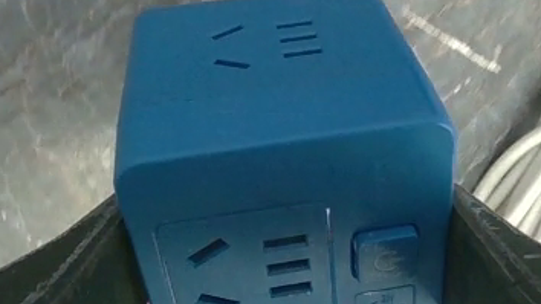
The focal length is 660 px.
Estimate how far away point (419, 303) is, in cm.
13.0
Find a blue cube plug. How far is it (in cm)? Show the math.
Location: (286, 159)
Opposite edges: (118, 200), (454, 152)
Apparent size = √((454 − 118)² + (200 − 152)²) = 339 px
Real size ≈ 5.8 cm
Distance from the camera = focal length × real size ÷ apparent size = 660 × 5.8 ÷ 339 = 11.3 cm
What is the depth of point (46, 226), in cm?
20.4
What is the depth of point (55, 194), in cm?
20.4
